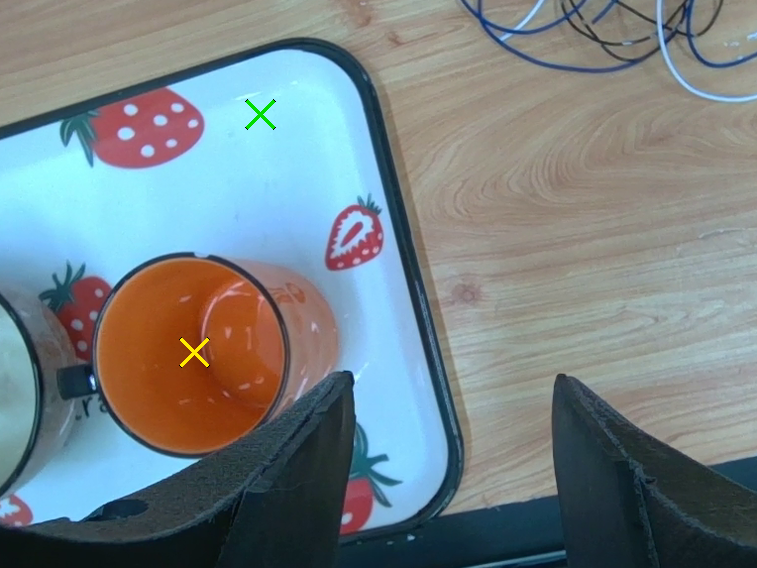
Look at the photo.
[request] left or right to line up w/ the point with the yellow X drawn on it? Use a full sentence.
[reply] To center on the point with the yellow X drawn on it, the arm must translate left.
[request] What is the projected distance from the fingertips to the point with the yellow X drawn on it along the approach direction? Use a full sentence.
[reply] Counting only the direction the gripper points, the point with the yellow X drawn on it is ahead of the jaw tips by 120 millimetres.
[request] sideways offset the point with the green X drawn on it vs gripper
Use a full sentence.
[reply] The side offset from the fingertips to the point with the green X drawn on it works out to 108 millimetres left.
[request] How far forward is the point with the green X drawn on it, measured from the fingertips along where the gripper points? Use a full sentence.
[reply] The remaining forward travel before the fingers are even with the point with the green X drawn on it is 225 millimetres.
